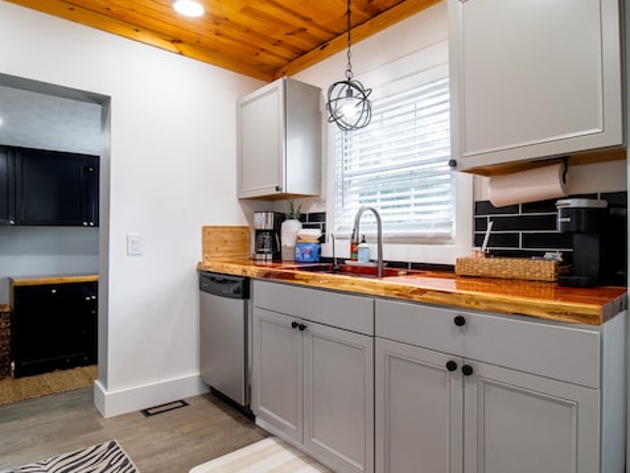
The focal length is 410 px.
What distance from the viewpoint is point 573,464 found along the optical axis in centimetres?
114

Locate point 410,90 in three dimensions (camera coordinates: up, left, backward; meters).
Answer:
(0.85, -0.56, -2.42)

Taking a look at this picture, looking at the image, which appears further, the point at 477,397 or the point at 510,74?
the point at 510,74

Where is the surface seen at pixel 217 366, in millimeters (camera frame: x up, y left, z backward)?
(-893, 669, -2773)

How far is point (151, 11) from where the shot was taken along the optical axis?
102 inches

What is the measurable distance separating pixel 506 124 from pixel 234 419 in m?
2.26

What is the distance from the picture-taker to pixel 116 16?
8.79 ft

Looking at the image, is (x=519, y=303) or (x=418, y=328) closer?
(x=519, y=303)

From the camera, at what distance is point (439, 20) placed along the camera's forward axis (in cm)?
227

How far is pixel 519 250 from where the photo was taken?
1.93 metres

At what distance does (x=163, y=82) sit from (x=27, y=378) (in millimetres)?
2725

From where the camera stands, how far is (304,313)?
80.7 inches

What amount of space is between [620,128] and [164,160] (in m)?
2.60

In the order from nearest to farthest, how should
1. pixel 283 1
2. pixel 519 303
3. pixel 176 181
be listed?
pixel 519 303
pixel 283 1
pixel 176 181

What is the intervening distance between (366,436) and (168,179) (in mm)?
2157

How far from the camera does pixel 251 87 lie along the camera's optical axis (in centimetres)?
342

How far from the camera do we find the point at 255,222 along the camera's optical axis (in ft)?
10.7

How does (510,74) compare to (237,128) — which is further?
(237,128)

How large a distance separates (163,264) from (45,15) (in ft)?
5.44

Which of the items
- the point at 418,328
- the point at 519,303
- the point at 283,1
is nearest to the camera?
the point at 519,303

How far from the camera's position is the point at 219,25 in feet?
9.09

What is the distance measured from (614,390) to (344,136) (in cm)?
216

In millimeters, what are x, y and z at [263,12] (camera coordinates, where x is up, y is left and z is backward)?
(1398, 323, -2598)
